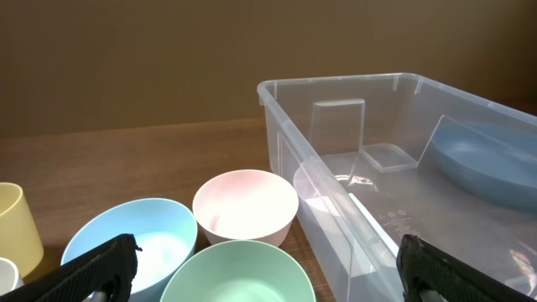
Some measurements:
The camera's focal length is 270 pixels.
Q1. In image coordinates, is the light blue bowl at <155, 218> located right or left of the pale pink cup? Format: JSON
A1. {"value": "left"}

Q2. Would the fingertips stop short of being level with the pale pink cup if the gripper moved 11 cm the way it points? Format: JSON
A2. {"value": true}

